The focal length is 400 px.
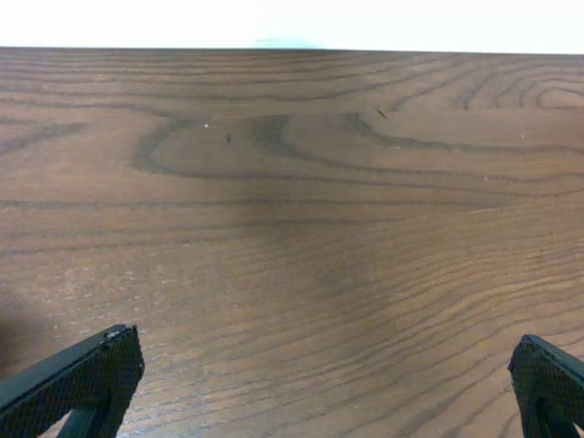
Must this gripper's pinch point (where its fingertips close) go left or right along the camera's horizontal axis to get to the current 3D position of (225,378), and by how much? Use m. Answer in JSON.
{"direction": "left", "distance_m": 0.050}

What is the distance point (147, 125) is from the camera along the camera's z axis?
0.986 ft

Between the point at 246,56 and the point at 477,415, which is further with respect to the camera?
the point at 246,56

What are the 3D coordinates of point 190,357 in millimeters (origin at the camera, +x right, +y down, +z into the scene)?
(-66, 90, 264)

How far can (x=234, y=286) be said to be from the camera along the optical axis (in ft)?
0.920

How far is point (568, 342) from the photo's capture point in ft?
1.020

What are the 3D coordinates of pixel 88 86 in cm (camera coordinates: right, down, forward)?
(-14.9, -9.7, 30.1)

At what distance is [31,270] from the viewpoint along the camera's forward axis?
262mm

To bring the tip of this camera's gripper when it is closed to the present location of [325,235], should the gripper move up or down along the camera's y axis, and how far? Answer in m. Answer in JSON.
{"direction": "up", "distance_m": 0.022}

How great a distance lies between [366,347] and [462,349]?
3.09 inches

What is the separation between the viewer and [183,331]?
267mm

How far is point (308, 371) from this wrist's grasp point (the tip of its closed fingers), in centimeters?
19.2

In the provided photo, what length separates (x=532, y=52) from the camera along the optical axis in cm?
38.9

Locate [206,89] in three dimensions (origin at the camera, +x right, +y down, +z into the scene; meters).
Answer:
(-0.067, -0.102, 0.316)

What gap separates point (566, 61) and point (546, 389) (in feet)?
1.472

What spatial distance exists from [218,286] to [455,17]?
29.7cm

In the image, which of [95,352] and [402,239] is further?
[402,239]

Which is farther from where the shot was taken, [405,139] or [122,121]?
[405,139]

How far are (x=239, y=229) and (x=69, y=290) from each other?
0.374 feet

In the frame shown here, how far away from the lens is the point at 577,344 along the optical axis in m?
0.312

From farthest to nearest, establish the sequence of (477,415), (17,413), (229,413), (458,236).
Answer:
(458,236), (477,415), (229,413), (17,413)

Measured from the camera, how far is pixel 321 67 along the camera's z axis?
1.116 ft

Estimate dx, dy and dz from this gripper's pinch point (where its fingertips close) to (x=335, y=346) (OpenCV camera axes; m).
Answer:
(0.024, 0.056, 0.186)

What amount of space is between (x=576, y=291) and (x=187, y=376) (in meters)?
0.324

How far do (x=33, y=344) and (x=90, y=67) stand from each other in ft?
0.648

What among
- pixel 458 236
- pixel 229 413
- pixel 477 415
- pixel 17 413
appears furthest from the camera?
pixel 458 236

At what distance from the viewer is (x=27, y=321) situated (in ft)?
0.836
